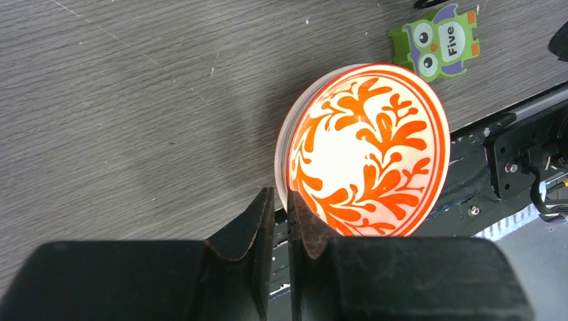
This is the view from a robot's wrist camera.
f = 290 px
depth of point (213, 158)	211 millimetres
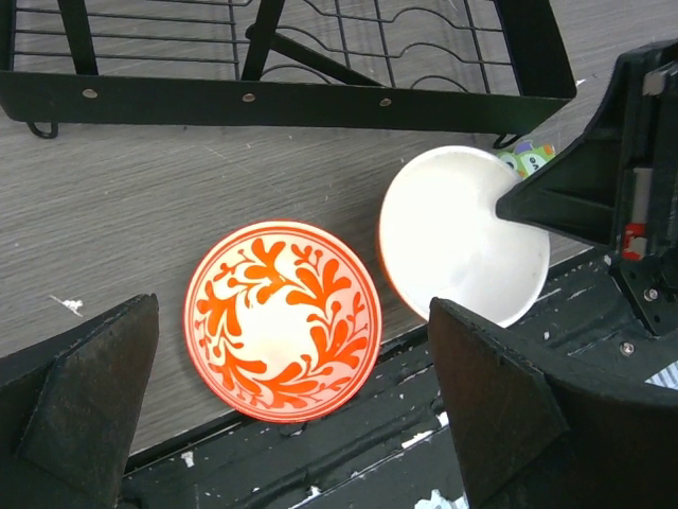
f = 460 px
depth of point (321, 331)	301 millimetres
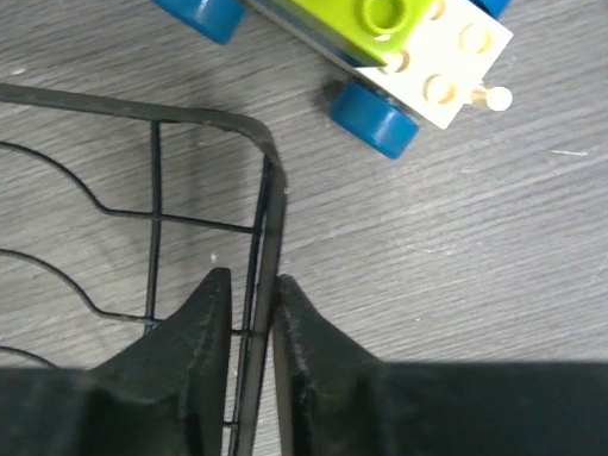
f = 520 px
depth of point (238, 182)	180 millimetres
